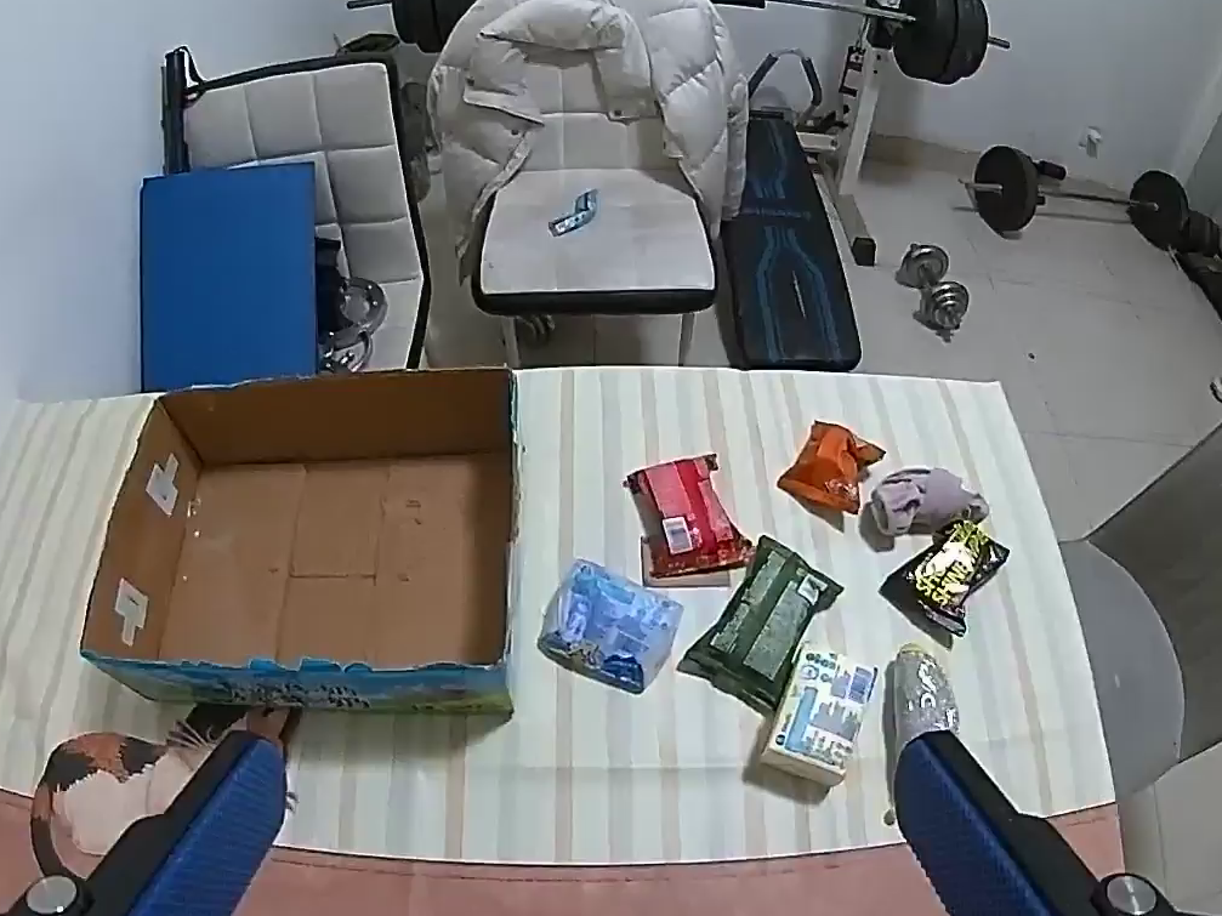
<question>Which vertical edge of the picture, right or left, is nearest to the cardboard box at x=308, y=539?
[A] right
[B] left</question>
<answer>B</answer>
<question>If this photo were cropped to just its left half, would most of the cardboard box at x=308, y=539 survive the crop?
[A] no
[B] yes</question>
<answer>B</answer>
